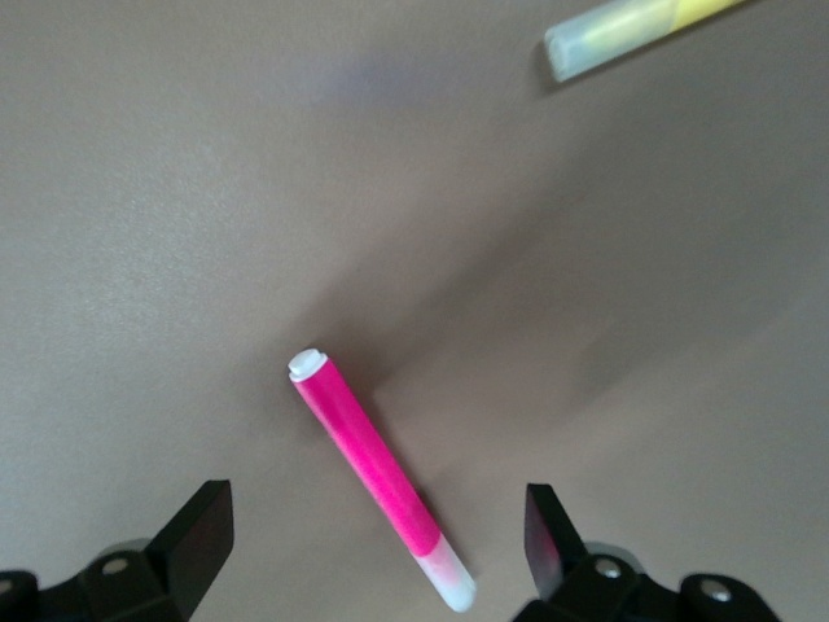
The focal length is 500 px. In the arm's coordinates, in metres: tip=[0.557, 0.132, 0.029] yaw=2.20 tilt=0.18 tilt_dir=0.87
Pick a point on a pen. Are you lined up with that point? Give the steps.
Pen: pixel (368, 460)
Going straight down, the gripper lands at: (385, 444)
Error right in the image ~ -0.006 m
Error up in the image ~ -0.005 m
Image right, in the arm's axes = (cos(yaw), sin(yaw)) = (cos(2.20), sin(2.20)) = (-0.589, 0.808)
Image up, in the arm's axes = (-sin(yaw), cos(yaw)) = (-0.808, -0.589)
Move = error right * image right + error up * image up = -0.006 * (-0.589, 0.808) + (-0.005) * (-0.808, -0.589) = (0.008, -0.002) m
Goal = tip + move = (0.557, 0.132) + (0.008, -0.002) = (0.565, 0.130) m
Distance to move = sqrt(0.008**2 + (-0.002)**2) = 0.008 m
Lined up (within 0.02 m)? 0.008 < 0.02, so yes
